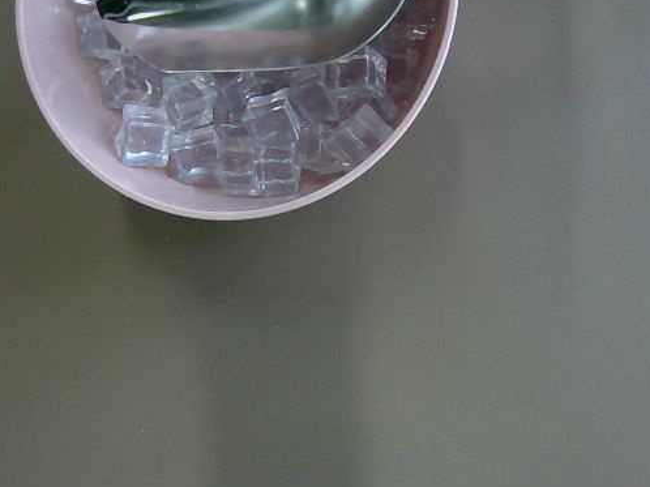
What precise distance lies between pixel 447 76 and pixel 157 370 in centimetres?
24.5

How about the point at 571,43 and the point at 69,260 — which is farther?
the point at 69,260

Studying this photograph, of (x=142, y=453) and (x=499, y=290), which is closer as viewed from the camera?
(x=499, y=290)

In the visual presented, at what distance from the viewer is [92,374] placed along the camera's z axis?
376 millimetres

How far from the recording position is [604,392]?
32.8cm

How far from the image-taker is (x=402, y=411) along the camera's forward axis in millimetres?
346

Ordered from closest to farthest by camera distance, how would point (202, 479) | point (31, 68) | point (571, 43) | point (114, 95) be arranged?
1. point (31, 68)
2. point (114, 95)
3. point (571, 43)
4. point (202, 479)

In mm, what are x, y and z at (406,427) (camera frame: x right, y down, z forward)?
(47, 106, 345)

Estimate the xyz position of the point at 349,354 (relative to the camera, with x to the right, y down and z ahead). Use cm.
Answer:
(1.4, 6.5, 35.2)

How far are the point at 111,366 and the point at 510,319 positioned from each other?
0.24 meters

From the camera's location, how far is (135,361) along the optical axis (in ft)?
1.22

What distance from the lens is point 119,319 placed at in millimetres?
374

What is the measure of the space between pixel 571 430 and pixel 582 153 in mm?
156

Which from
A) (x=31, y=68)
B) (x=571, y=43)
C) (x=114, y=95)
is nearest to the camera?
(x=31, y=68)

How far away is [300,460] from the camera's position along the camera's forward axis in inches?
13.95

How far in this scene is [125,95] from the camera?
0.32 m

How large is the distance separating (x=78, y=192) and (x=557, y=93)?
0.958ft

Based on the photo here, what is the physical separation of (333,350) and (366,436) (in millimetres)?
53

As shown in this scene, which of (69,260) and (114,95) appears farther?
(69,260)

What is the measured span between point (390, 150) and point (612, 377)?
0.18 m

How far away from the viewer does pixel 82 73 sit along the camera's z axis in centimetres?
31.3

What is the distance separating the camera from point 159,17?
0.28m

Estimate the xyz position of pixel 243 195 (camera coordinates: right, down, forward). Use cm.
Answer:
(-4.2, -2.5, 31.8)
